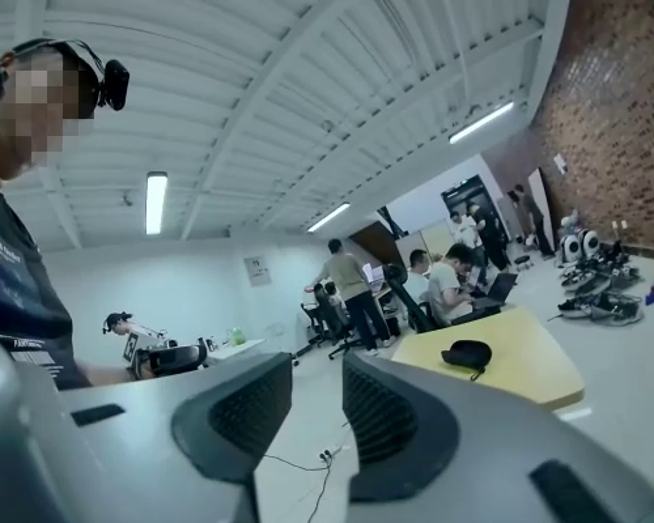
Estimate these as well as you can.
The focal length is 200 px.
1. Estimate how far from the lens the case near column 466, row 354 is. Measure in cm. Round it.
53 cm
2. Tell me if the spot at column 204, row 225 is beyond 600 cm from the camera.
no
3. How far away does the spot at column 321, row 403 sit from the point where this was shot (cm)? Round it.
193 cm
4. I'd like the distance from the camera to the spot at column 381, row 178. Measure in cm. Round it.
397 cm
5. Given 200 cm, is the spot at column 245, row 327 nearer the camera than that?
no
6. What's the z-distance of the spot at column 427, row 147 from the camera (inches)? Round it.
128 in
